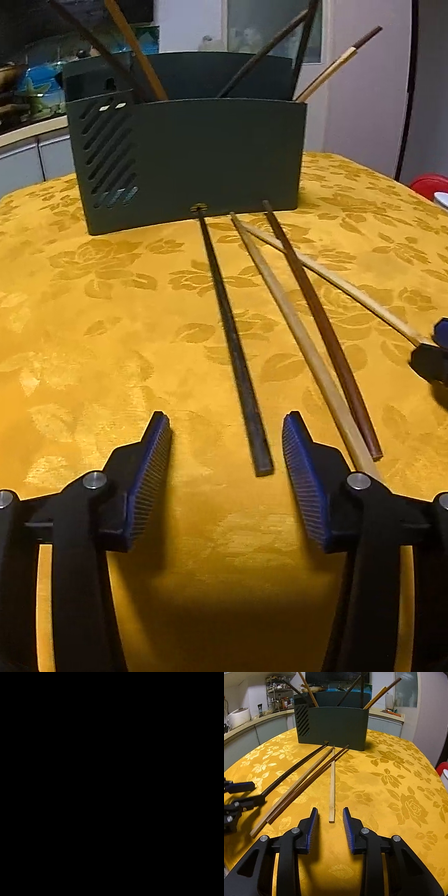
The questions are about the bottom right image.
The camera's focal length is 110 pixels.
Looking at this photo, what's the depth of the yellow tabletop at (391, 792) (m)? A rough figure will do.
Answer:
0.16 m
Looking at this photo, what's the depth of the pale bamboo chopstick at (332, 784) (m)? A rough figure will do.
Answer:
0.17 m
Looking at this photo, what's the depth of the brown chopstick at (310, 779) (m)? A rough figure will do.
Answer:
0.17 m
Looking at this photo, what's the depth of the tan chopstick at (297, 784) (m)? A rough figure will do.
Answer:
0.16 m
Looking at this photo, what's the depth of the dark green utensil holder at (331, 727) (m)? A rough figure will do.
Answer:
0.25 m
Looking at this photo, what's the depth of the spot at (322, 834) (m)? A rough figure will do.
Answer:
0.11 m
